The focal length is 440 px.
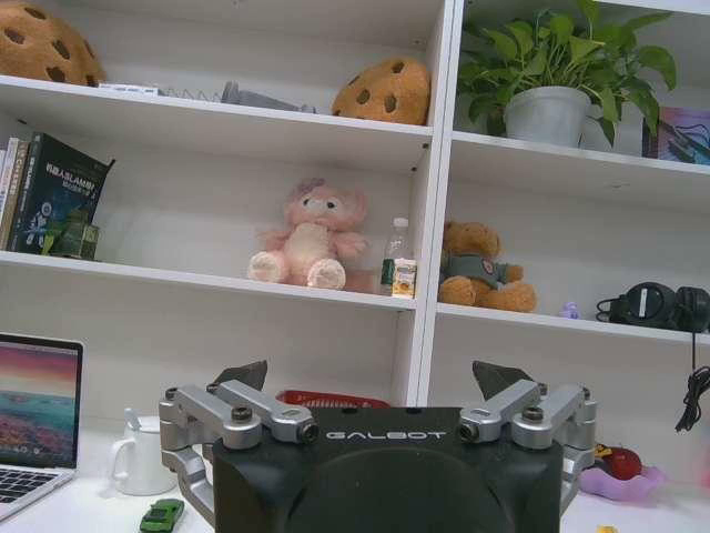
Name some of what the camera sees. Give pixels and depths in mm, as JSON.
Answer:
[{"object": "laptop", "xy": [33, 412], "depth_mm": 655}, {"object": "green car", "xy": [162, 514], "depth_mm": 543}, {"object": "white mug", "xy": [142, 455], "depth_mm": 634}]

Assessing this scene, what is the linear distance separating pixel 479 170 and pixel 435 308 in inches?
14.96

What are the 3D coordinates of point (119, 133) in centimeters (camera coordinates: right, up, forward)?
(-55.1, 32.5, 102.9)

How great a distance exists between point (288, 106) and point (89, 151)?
0.54 m

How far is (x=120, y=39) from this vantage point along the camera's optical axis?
1109 mm

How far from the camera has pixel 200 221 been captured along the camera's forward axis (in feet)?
3.49

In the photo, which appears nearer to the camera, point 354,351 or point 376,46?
point 354,351

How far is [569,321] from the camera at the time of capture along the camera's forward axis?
0.83 metres

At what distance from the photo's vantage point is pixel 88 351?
1010 mm

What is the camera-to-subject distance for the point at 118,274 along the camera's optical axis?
2.660ft

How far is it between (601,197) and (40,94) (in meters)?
1.28

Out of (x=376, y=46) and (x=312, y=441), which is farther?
(x=376, y=46)

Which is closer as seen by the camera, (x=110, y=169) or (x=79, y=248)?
(x=79, y=248)

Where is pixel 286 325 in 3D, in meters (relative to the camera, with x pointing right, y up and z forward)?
(-0.151, -0.135, 1.043)

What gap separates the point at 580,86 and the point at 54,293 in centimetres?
126.5

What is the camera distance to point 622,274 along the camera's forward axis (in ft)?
3.58

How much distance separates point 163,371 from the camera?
101.9cm

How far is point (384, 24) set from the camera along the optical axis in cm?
104.6
